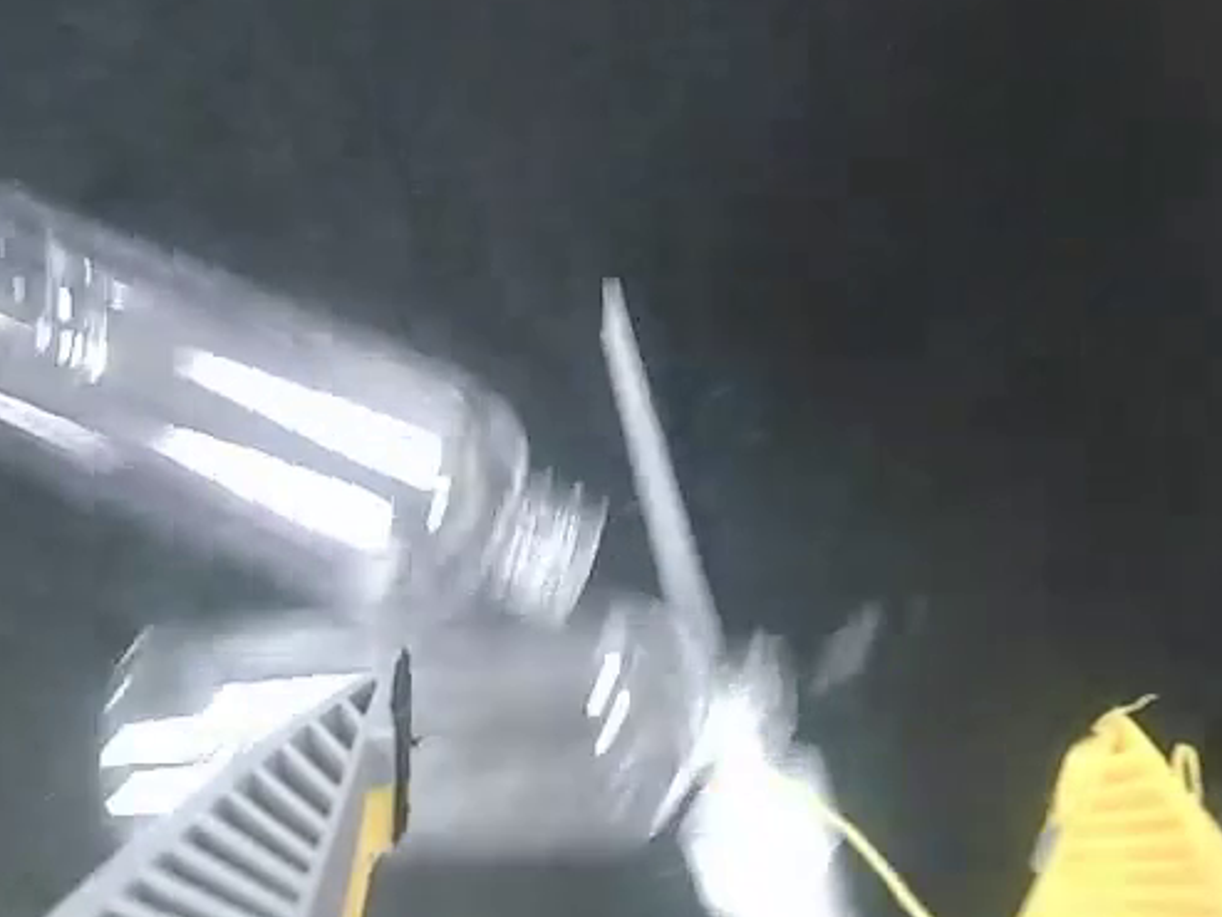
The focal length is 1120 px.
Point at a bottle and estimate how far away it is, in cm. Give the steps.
Position in the image: (249, 420)
Endpoints: (200, 540), (302, 309)
Size in pixels = sqrt((302 - 200)**2 + (540 - 309)**2) = 253 px
Actual size ~ 5.0 cm
Distance from the camera = focal length * actual size / size in pixels = 1120 * 5.0 / 253 = 22.1 cm
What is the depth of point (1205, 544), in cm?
21.2
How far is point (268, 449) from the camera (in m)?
0.222
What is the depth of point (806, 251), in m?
0.211
